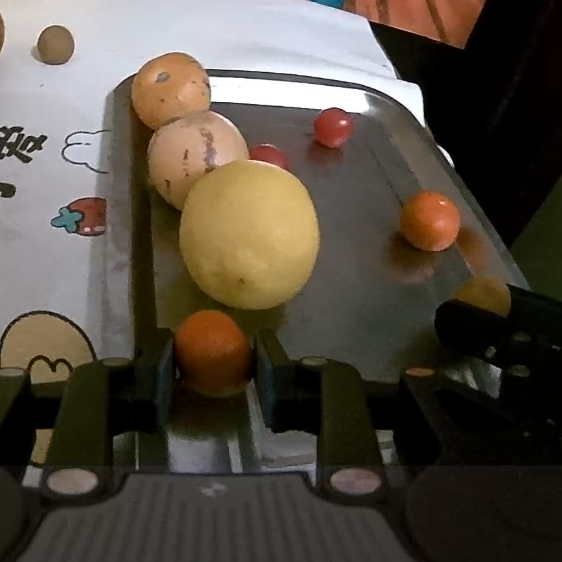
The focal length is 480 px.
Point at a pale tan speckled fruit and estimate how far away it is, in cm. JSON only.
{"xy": [198, 158], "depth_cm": 21.3}
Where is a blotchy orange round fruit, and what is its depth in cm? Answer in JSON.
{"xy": [170, 90], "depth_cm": 25.7}
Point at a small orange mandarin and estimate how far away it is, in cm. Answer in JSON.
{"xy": [213, 359], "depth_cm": 13.8}
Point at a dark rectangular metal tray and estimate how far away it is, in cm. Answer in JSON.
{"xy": [378, 163], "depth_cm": 29.6}
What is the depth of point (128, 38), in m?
0.38
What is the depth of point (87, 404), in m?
0.08
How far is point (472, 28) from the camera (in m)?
0.84
